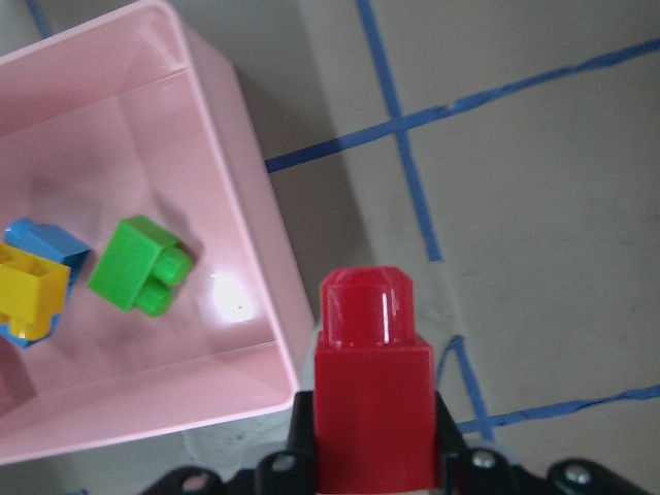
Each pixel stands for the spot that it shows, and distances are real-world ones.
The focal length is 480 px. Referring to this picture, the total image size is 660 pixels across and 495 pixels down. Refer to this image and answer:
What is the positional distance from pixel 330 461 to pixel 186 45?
0.224m

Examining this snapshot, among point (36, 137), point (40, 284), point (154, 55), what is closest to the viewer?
point (154, 55)

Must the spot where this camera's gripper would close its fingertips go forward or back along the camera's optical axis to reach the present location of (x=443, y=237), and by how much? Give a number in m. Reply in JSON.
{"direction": "forward", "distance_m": 0.193}

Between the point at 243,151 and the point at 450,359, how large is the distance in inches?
8.62

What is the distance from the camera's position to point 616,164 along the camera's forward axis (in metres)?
0.325

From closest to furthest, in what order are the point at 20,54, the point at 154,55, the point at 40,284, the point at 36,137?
the point at 20,54
the point at 154,55
the point at 40,284
the point at 36,137

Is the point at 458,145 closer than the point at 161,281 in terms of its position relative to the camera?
Yes

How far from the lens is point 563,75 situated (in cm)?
32.1

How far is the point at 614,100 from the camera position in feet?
1.046

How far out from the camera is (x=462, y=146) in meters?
0.339

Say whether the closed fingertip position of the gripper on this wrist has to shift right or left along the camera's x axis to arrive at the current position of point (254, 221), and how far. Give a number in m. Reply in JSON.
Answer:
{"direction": "left", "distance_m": 0.061}

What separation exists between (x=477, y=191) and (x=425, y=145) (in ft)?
0.164

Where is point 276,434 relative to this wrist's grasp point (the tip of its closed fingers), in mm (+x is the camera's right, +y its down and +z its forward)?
(-61, 101, 244)

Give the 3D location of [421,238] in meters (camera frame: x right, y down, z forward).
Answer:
(0.063, -0.004, 0.355)

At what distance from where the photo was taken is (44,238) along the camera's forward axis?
0.369m

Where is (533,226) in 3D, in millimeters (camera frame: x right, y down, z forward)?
(141, -13, 341)

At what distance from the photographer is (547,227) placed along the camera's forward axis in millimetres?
340

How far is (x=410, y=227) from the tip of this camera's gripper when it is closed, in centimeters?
21.3

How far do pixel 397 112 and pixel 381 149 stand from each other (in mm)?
28

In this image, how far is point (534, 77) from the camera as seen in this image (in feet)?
1.063

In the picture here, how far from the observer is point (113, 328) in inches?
15.99

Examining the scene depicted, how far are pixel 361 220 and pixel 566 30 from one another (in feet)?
0.617

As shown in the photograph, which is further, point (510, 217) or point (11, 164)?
point (11, 164)

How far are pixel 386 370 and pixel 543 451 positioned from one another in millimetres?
315

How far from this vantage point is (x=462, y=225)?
0.349 metres

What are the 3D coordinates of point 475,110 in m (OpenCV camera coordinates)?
(0.098, -0.093, 0.333)

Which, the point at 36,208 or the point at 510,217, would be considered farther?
the point at 36,208
